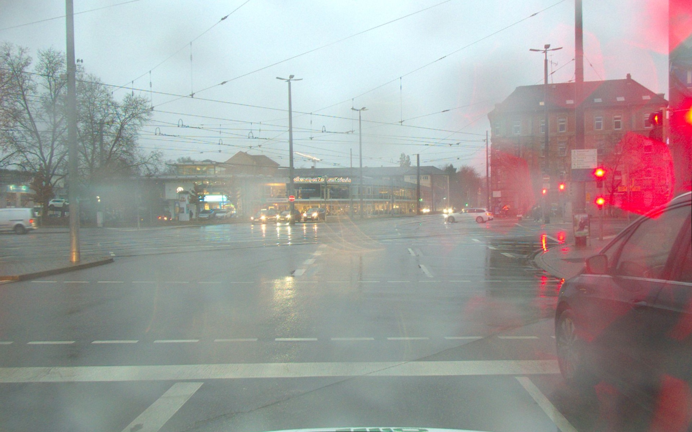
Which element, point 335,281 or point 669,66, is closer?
point 669,66

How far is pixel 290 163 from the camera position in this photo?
56874 millimetres

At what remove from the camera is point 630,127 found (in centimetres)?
1004

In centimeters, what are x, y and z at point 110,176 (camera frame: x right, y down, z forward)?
(-3277, -466, 7894)

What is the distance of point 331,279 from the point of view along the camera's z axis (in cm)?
1293

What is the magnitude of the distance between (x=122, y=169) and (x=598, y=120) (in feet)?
238

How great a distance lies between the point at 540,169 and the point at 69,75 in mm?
40789

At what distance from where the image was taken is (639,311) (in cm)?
402

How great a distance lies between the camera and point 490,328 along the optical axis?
25.8 ft

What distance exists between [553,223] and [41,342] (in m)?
47.0

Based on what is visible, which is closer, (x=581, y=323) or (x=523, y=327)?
(x=581, y=323)

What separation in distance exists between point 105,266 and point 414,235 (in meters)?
17.3

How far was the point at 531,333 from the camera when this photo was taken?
7481 mm

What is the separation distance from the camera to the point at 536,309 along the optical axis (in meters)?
49.0

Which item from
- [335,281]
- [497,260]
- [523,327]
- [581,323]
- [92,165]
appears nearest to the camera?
[581,323]

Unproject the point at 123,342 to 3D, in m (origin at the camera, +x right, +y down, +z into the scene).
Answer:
(-2.65, 1.44, 6.75)

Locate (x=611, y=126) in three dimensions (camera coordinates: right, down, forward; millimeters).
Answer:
(4540, -1436, 10149)

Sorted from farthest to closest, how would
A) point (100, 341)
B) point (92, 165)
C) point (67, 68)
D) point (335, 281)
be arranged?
point (92, 165), point (67, 68), point (335, 281), point (100, 341)

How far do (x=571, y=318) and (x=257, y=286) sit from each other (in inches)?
310

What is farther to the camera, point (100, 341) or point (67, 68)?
point (67, 68)

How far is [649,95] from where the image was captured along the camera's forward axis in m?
9.87

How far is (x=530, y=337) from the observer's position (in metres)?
7.24

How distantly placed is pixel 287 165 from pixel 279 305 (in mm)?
48135
